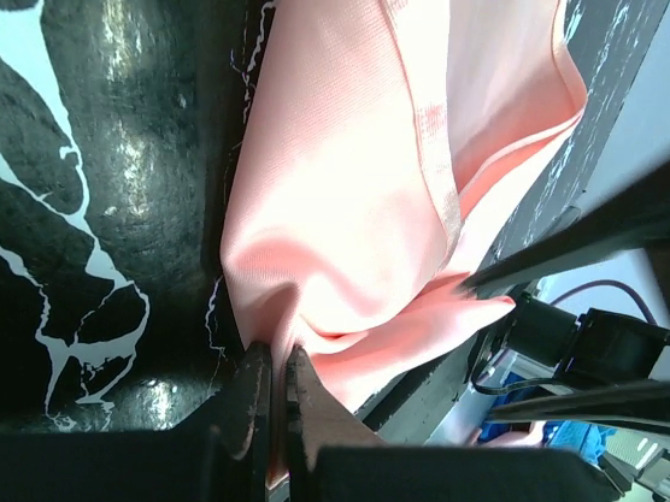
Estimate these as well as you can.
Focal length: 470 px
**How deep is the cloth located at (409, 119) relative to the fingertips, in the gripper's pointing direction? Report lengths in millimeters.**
about 41 millimeters

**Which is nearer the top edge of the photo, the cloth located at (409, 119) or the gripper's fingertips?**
the cloth located at (409, 119)

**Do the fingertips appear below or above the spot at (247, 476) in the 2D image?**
above

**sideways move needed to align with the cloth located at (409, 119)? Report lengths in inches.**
1.4 inches to the right

